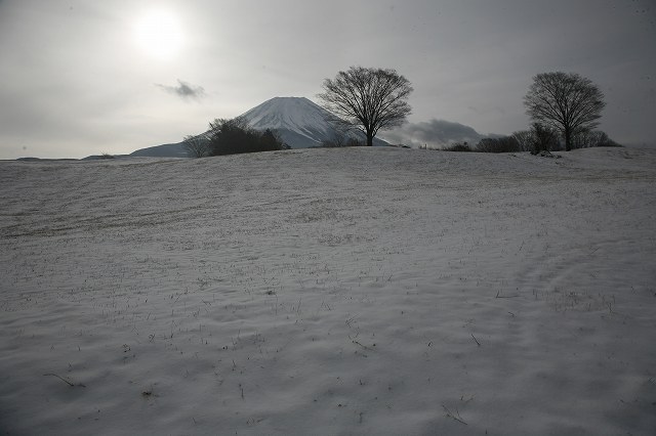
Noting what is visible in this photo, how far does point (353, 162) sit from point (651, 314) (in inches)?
1273

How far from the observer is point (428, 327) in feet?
19.5

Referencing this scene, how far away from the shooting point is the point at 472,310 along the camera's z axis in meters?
6.55

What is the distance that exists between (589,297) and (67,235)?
70.1 ft

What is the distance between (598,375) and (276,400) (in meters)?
4.45

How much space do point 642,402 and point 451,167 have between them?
3429 cm

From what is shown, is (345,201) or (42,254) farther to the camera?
(345,201)

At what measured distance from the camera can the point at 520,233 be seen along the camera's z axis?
40.5ft

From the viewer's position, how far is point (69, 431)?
391 cm

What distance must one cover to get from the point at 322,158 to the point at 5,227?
27854 mm

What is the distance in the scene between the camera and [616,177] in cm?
2736

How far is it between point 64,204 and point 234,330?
2694 cm

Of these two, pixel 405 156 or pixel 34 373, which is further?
pixel 405 156

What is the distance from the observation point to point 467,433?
3.71 m

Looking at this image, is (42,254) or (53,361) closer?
(53,361)

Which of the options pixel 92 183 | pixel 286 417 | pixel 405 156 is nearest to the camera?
pixel 286 417

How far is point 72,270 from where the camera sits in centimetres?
1091

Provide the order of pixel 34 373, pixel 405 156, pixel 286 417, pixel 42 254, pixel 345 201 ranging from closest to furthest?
pixel 286 417 < pixel 34 373 < pixel 42 254 < pixel 345 201 < pixel 405 156

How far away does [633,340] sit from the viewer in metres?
5.31

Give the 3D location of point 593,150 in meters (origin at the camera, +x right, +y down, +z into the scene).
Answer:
(38.69, -9.76, 47.25)

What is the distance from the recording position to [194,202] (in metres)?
24.6

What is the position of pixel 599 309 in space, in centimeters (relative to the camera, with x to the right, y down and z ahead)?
(531, 180, 636)

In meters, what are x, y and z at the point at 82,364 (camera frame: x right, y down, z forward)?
(-3.89, 2.33, 5.15)
